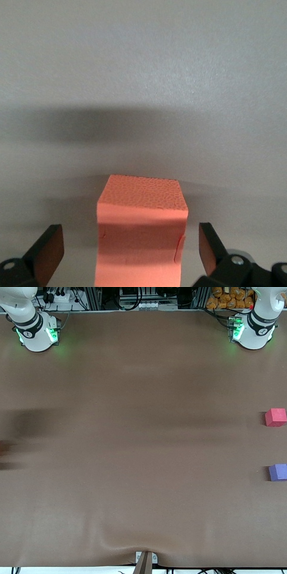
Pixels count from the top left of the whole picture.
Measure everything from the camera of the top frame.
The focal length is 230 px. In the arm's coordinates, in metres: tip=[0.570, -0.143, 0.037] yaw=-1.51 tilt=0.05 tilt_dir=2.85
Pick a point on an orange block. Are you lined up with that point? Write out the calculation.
Orange block: pixel (140, 234)
Going straight down, the gripper lands at: (131, 228)
Offset right in the picture ≈ 0.006 m
Offset up in the picture ≈ 0.000 m
Picture right, in the arm's axes = (cos(yaw), sin(yaw)) = (cos(-1.51), sin(-1.51)) = (0.061, -0.998)
Picture up, in the arm's axes = (-sin(yaw), cos(yaw)) = (0.998, 0.061)
Move = offset right × picture right + offset up × picture up = 0.006 × (0.061, -0.998) + 0.000 × (0.998, 0.061) = (0.000, -0.006) m
Goal = tip + move = (0.570, -0.143) + (0.000, -0.006) = (0.570, -0.149) m
Distance to move = √(0.000² + (-0.006)²) = 0.006 m
Lined up (within 0.02 m)? 0.006 < 0.02, so yes
